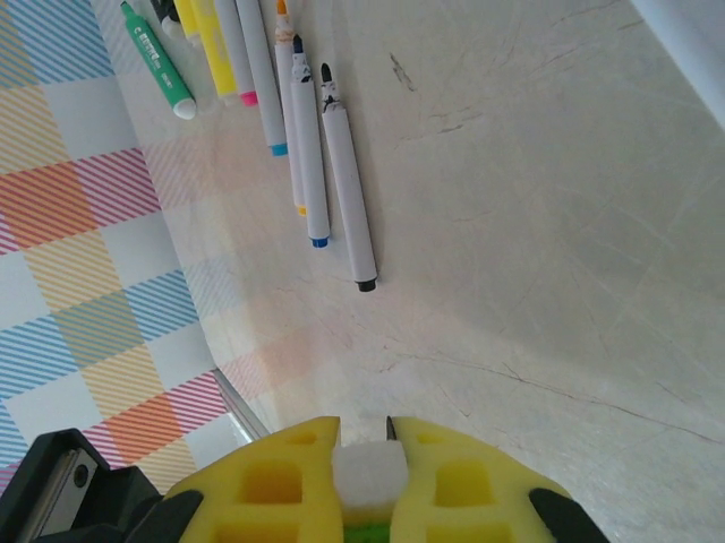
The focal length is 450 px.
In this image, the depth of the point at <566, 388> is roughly 12.6 centimeters.
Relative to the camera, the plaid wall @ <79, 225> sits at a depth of 55.3 centimeters.
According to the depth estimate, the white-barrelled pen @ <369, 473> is 6.6 centimeters from the camera.
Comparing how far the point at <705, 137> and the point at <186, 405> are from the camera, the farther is the point at <186, 405>.
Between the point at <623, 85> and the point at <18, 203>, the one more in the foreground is the point at <623, 85>.
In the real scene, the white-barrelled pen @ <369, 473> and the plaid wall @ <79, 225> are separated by 60.6 centimeters, point to point.
